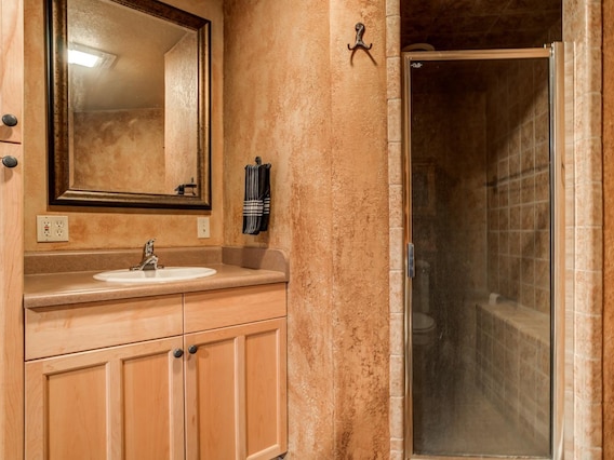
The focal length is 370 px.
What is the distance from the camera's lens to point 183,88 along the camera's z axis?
1931 millimetres

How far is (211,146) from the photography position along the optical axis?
2027 mm

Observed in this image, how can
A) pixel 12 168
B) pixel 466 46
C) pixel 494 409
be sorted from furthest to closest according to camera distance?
pixel 466 46 > pixel 494 409 > pixel 12 168

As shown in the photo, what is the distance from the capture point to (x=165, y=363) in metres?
1.30

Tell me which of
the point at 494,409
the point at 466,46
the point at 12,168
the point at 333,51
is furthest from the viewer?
the point at 466,46

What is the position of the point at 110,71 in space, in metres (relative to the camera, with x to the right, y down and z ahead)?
(-0.91, -0.74, 1.73)

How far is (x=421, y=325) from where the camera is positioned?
1705mm

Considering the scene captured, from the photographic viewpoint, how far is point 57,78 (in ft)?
5.19

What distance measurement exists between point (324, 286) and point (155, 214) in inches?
38.1

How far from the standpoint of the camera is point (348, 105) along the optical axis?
1.44 m

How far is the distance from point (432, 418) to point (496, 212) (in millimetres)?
1048

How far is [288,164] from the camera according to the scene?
1606 millimetres

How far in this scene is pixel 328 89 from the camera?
145cm

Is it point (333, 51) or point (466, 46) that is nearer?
point (333, 51)

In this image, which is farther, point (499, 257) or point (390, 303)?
point (499, 257)

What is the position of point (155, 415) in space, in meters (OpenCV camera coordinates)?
(-0.52, 0.64, 1.28)

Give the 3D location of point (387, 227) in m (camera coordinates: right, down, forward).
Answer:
(0.33, -0.01, 1.51)

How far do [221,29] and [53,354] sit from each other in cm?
179

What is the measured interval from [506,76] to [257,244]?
143cm

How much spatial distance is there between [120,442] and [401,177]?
138cm

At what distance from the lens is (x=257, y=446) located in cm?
152

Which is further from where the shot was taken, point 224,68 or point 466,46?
point 466,46

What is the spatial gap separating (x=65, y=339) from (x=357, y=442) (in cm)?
111
